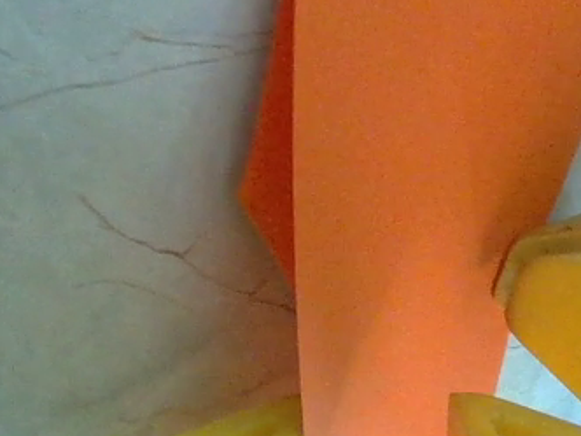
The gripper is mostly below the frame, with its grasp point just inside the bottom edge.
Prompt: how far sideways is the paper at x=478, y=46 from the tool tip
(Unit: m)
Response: 0.015 m to the right, more or less.

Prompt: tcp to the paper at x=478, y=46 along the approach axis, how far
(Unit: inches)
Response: Approximately 1.6 in.

